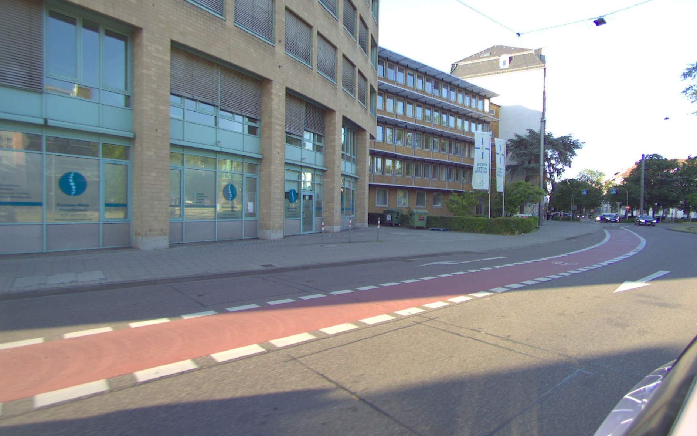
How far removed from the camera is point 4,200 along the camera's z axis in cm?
961

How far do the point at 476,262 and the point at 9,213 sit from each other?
13.7 meters

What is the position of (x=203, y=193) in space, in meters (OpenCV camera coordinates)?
(-5.58, -0.90, 14.04)

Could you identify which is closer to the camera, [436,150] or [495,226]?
[495,226]

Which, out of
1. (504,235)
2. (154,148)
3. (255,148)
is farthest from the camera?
(504,235)

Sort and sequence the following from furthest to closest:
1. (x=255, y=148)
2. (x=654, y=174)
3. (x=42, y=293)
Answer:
(x=654, y=174) > (x=255, y=148) > (x=42, y=293)

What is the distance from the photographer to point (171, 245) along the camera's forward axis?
12691 mm

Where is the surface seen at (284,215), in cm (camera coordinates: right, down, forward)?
(-315, -11, 1797)

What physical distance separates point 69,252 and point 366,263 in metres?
8.77

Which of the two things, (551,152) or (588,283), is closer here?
(588,283)

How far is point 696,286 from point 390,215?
2202 centimetres

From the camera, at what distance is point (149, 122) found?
11.6 m

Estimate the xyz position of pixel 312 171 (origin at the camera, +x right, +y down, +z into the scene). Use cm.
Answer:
(-199, -243, 2005)

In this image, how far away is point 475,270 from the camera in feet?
33.5

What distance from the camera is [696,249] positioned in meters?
16.5

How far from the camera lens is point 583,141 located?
42693 mm

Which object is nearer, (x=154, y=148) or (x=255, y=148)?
(x=154, y=148)

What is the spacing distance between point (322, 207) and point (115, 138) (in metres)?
11.5

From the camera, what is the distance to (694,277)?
9.40 m

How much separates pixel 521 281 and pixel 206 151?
11.7m

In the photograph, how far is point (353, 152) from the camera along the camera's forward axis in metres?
26.2

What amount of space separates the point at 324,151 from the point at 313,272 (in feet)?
40.7

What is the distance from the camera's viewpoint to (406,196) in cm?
3960
